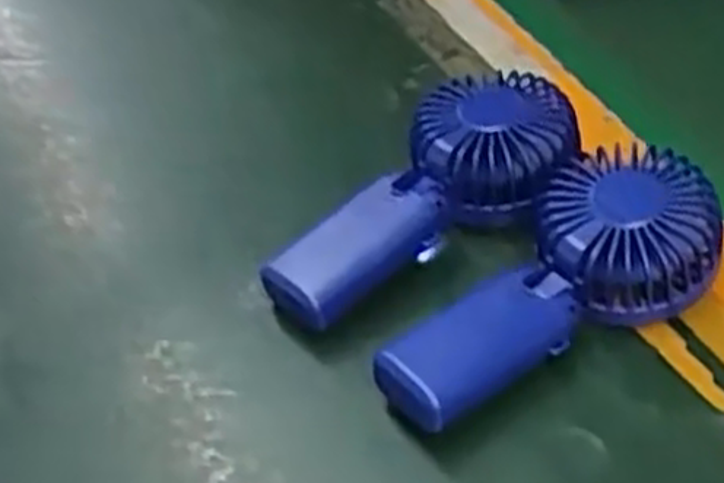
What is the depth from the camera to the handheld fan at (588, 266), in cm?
49.9
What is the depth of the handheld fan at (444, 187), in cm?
54.2
